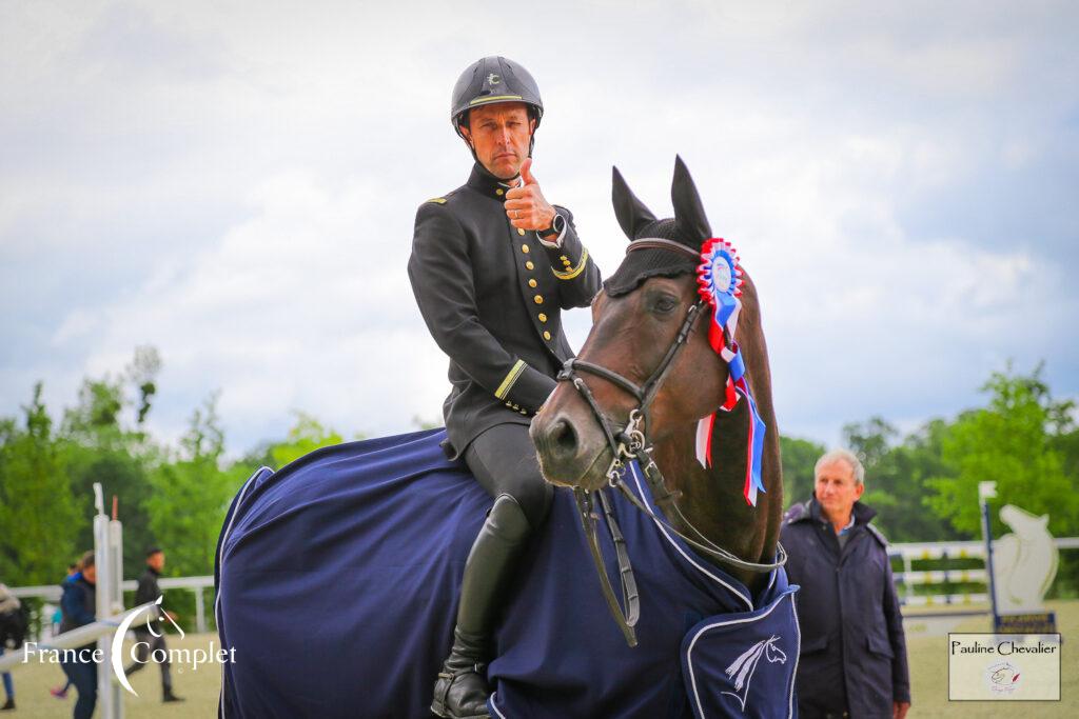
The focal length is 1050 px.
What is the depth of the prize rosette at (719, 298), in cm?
358.9
